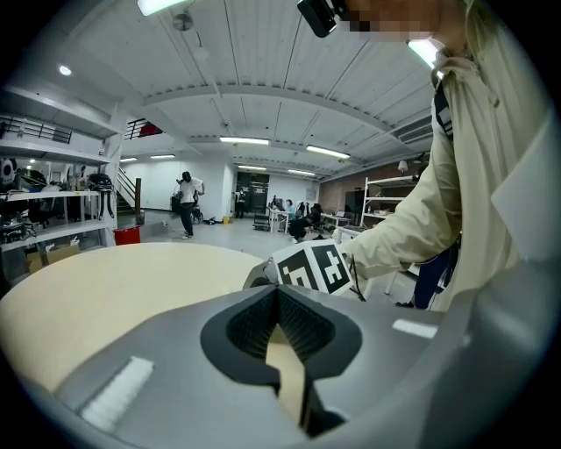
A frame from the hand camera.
1. In terms of depth, which comes first from the camera: point <307, 224> or point <300, 103>? Format: JSON
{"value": "point <300, 103>"}
2. In terms of depth, which comes first from the camera: point <265, 182> or point <393, 154>? Format: JSON
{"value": "point <393, 154>"}
3. How far off is point <305, 184> from whoever took this picture (m)? Format: JSON
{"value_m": 5.04}
4. the depth at point <267, 193> (m)? Format: JSON
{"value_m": 4.94}
